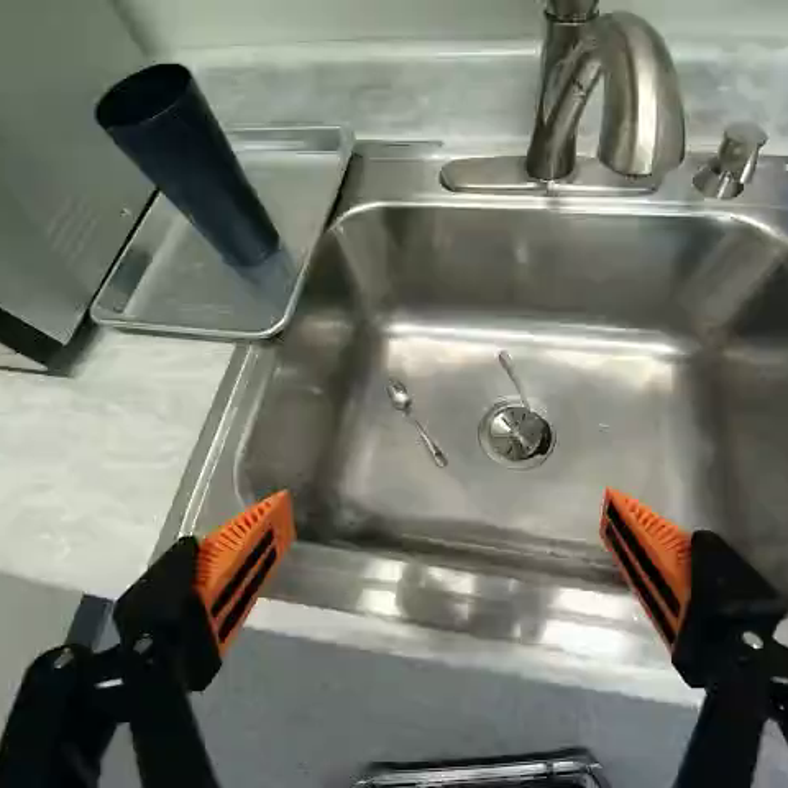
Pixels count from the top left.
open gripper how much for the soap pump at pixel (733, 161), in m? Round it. 0.04 meters
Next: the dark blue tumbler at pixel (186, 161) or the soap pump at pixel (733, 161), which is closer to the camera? the dark blue tumbler
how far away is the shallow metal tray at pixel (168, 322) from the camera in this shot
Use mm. 435 millimeters
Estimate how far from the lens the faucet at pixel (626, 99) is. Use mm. 226 millimeters
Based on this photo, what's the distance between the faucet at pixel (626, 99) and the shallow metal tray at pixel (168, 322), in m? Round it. 0.47 meters
